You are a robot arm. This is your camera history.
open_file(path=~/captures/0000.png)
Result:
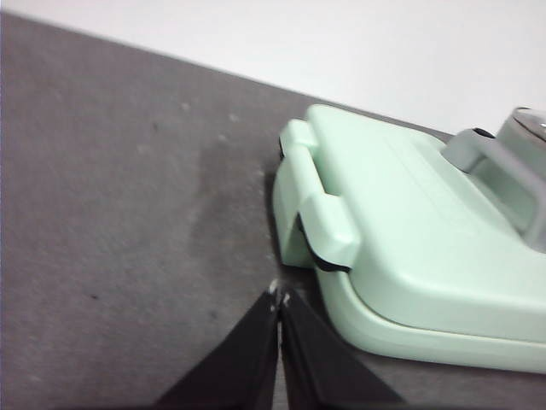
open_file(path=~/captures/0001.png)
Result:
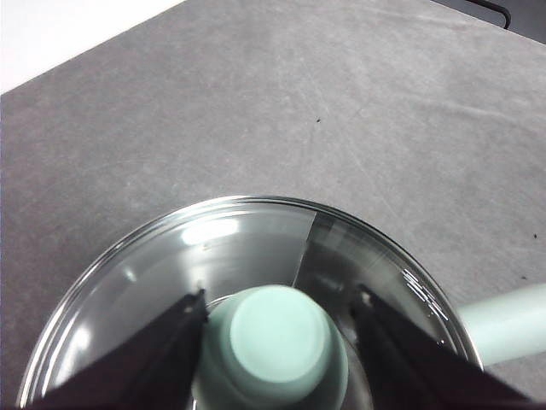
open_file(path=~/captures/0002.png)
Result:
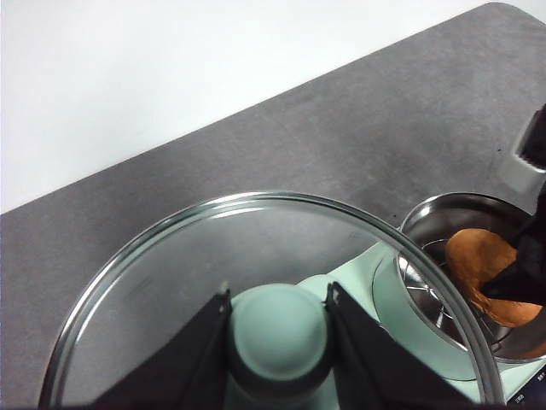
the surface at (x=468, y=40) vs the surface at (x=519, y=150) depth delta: 49 centimetres
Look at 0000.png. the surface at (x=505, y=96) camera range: 79 centimetres
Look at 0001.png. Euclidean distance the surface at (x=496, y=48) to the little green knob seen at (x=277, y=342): 62 centimetres
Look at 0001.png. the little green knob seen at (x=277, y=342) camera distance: 10 centimetres
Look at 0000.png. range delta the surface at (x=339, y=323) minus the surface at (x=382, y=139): -13 centimetres
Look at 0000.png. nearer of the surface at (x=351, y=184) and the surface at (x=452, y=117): the surface at (x=351, y=184)
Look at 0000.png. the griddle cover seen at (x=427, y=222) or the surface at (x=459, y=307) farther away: the griddle cover seen at (x=427, y=222)
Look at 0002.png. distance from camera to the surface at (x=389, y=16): 69 centimetres
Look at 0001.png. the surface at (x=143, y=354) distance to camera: 8 centimetres
